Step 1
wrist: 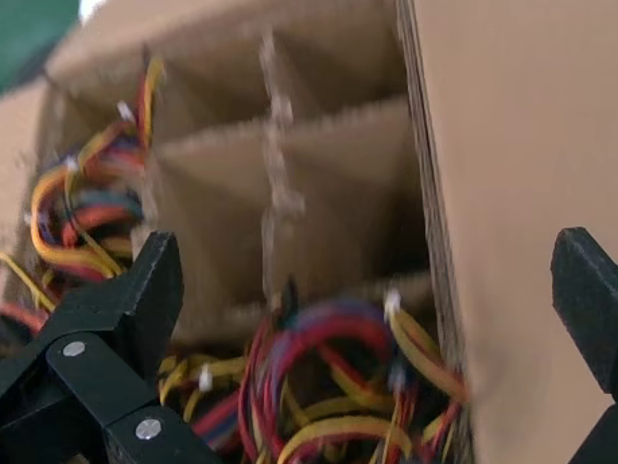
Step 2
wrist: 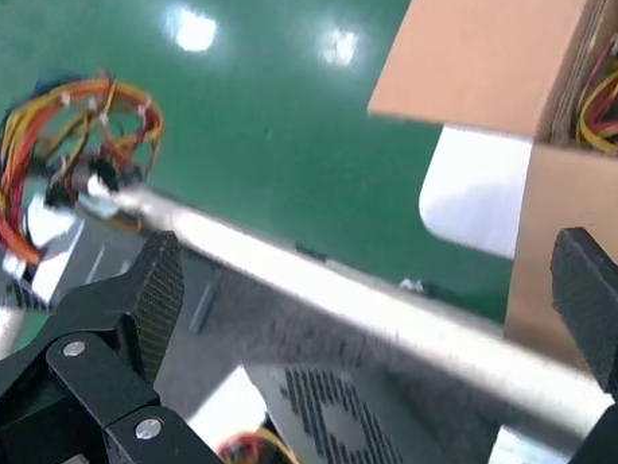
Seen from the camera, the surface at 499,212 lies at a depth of 0.604 m.
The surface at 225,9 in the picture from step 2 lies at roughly 1.928 m from the camera.
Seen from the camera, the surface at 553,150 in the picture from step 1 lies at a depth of 0.265 m.
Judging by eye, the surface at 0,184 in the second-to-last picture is 0.383 m from the camera.
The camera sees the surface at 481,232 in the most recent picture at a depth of 0.611 m.
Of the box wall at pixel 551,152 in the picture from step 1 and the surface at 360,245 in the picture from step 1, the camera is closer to the box wall at pixel 551,152 in the picture from step 1.
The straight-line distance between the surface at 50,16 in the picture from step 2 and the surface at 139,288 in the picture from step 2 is 3.039 m.
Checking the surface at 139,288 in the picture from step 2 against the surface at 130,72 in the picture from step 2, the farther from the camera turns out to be the surface at 130,72 in the picture from step 2.
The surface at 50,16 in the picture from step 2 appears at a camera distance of 2.741 m.
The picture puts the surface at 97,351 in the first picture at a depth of 0.107 m.
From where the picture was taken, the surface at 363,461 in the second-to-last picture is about 0.266 m away.
